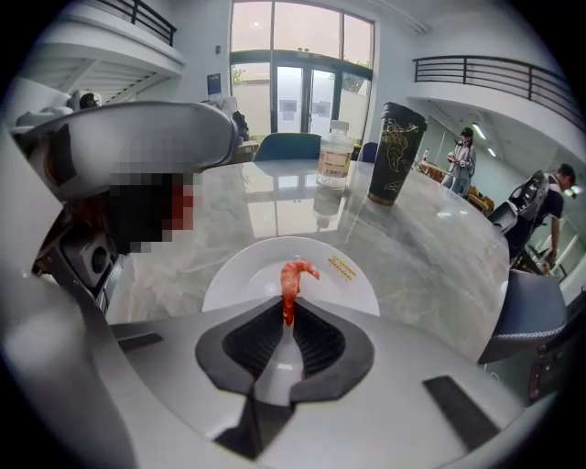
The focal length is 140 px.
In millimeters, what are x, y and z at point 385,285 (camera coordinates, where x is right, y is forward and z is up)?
(104, 132, -60)

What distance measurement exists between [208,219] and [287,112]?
390.3 cm

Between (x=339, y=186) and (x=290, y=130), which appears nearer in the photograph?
(x=339, y=186)

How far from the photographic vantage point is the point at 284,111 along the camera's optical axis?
9.091ft

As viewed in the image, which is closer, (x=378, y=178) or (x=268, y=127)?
(x=378, y=178)

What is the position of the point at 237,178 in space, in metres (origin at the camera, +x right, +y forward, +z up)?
(-0.155, 0.367, 0.153)

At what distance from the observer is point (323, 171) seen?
29.3 centimetres

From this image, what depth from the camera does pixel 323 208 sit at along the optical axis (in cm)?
24.8

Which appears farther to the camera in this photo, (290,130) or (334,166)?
(290,130)

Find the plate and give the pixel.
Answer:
[233,277]

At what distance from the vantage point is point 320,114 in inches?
114.73

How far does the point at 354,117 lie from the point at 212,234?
4631mm

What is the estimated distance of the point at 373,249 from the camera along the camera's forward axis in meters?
0.171

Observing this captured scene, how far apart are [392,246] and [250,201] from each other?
0.258m

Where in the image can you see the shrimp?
(292, 278)

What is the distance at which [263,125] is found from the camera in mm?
2905

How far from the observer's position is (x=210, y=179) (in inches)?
14.41

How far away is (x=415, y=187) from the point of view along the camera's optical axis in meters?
0.387

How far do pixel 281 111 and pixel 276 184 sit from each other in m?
3.746
